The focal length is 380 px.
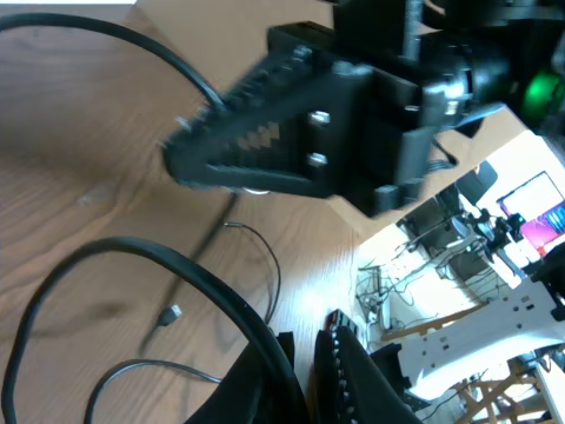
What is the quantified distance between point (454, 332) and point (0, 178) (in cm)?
54.6

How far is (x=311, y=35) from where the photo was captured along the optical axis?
181 millimetres

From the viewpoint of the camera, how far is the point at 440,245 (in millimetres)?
2975

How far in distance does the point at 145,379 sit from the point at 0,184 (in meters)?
0.266

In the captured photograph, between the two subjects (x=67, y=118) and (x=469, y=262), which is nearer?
(x=67, y=118)

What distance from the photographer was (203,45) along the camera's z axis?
907 millimetres

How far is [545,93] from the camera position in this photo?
202 millimetres

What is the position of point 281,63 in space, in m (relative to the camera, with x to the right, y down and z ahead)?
(0.000, -0.066, 0.169)

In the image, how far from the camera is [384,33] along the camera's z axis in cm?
16.0

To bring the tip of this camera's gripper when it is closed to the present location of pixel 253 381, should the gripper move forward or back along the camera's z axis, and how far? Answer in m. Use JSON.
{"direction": "back", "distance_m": 0.029}

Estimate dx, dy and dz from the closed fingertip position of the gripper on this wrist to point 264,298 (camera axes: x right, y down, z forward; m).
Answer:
(-0.034, 0.107, 0.533)

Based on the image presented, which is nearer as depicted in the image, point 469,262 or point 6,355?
point 6,355

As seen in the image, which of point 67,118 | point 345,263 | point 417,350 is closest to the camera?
point 417,350

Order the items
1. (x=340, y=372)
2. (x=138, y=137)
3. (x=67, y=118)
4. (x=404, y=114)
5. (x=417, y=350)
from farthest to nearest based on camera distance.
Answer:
(x=138, y=137)
(x=67, y=118)
(x=417, y=350)
(x=404, y=114)
(x=340, y=372)

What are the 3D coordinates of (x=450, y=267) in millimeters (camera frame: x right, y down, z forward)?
(1328, 441, 2942)

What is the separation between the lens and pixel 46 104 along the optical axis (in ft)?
1.789

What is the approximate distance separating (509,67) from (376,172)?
113 mm

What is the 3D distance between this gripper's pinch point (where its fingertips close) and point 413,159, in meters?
0.101

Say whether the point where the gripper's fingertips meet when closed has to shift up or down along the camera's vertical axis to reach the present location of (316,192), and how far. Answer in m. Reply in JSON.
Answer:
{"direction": "up", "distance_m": 0.043}

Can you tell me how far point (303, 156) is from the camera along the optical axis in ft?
0.575

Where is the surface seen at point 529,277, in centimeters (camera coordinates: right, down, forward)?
(27.5, 7.3, 40.8)

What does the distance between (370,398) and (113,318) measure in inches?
17.10

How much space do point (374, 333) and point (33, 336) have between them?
2.255 meters

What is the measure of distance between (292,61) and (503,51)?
12.9cm

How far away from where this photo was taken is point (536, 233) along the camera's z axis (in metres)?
2.387

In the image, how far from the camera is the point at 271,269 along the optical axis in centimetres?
69.0

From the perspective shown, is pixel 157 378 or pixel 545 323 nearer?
pixel 545 323
